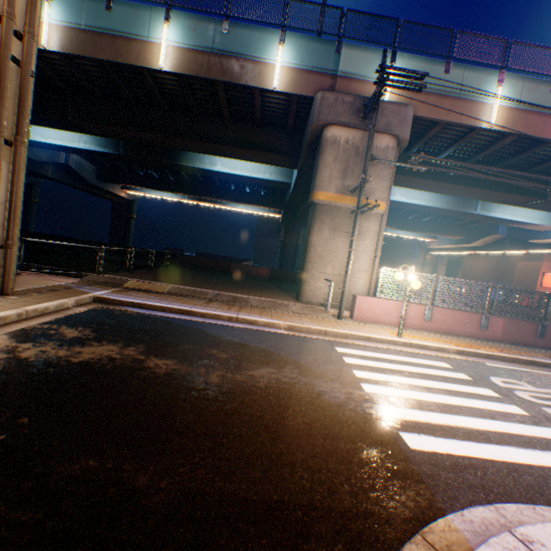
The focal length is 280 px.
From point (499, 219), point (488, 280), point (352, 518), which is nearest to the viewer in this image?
point (352, 518)

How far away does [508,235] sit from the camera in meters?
27.0

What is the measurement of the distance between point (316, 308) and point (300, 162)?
8159 mm

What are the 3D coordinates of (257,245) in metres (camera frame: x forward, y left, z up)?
(53.62, 3.44, 5.78)

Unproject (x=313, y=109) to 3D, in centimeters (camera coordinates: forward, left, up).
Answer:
(1200, -167, 722)

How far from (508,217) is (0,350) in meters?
29.5

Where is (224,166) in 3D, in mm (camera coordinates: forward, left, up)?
(21062, 3916, 8326)

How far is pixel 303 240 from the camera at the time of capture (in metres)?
53.8

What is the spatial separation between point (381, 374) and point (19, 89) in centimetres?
1089

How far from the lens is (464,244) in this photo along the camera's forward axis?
109 ft

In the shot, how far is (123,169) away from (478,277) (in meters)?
47.6

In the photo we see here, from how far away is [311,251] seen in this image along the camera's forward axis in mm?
12172

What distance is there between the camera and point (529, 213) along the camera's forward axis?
21984 millimetres

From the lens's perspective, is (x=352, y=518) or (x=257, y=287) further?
(x=257, y=287)

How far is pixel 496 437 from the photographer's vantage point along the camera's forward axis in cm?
422

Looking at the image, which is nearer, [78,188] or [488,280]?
[78,188]

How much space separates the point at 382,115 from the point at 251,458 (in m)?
13.2

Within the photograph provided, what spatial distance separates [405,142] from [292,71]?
5.93 metres

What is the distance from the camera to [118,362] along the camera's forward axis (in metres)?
4.75

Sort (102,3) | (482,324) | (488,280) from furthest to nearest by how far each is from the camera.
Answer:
(488,280), (102,3), (482,324)

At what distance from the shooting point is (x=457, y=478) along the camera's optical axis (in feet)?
10.5

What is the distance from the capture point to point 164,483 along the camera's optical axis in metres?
2.53

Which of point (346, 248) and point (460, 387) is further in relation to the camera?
point (346, 248)
